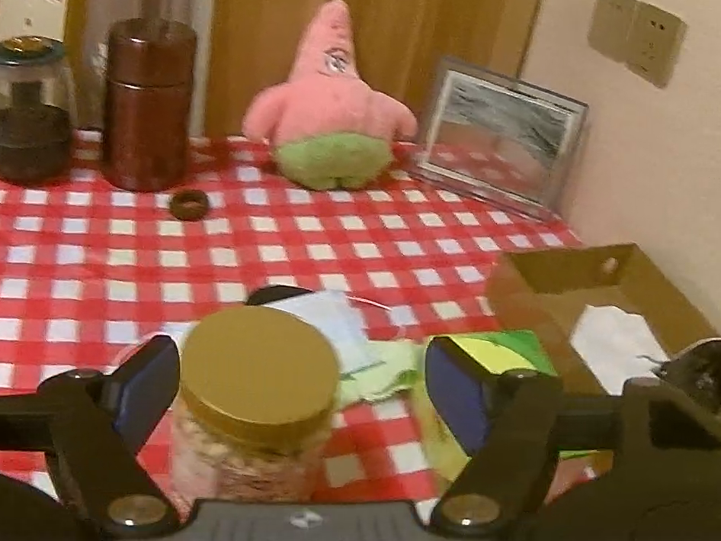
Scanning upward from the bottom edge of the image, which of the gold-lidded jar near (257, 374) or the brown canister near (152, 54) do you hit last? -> the brown canister
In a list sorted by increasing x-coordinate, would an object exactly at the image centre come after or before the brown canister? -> after
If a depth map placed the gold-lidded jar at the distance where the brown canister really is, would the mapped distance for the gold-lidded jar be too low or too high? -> too high
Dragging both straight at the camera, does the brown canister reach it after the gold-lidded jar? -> yes
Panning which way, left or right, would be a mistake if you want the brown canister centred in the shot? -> right
